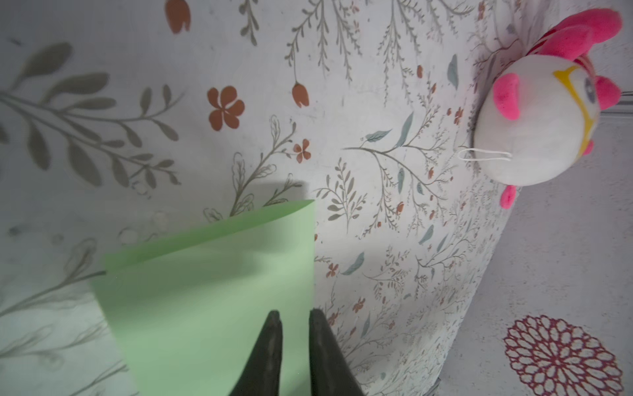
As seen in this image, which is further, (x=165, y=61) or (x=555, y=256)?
(x=555, y=256)

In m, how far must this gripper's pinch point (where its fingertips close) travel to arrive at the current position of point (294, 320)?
0.067

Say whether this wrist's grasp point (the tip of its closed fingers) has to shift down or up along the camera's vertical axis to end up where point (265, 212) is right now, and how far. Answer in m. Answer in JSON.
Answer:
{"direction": "up", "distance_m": 0.043}

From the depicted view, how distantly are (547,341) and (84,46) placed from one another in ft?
2.787

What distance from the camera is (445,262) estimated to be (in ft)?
1.112

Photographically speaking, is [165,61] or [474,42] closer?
[165,61]

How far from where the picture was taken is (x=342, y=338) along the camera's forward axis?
0.211 m

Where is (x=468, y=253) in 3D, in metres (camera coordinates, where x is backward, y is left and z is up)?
(-0.410, -0.318, -0.100)

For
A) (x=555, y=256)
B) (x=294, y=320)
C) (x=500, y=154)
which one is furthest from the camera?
(x=555, y=256)

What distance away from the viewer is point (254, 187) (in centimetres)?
11.1

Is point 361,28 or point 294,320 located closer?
point 361,28

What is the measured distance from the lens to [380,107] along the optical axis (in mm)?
150

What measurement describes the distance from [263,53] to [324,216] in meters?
0.093

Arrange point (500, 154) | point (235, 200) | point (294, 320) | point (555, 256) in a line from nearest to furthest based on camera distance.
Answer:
point (235, 200), point (294, 320), point (500, 154), point (555, 256)

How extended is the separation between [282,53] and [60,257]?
11.2 cm

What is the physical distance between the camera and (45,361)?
8.1cm

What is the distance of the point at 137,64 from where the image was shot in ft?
0.240

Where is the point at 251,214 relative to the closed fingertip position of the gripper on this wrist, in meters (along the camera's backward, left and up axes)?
(-0.019, 0.023, 0.042)

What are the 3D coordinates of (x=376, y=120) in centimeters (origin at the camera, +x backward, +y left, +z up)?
(-15.1, -5.4, 4.8)

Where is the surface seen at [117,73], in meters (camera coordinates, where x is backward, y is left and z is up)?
(-0.071, 0.058, 0.037)

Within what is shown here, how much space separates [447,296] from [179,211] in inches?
19.07

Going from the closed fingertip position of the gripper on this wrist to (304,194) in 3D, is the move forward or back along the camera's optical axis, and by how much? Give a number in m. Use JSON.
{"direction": "forward", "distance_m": 0.037}

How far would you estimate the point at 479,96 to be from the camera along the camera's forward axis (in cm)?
24.0

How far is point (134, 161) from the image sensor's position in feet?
0.262

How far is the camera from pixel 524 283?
54.5 centimetres

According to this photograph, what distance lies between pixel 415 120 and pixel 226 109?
15.4 centimetres

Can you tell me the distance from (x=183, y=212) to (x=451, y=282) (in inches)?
18.38
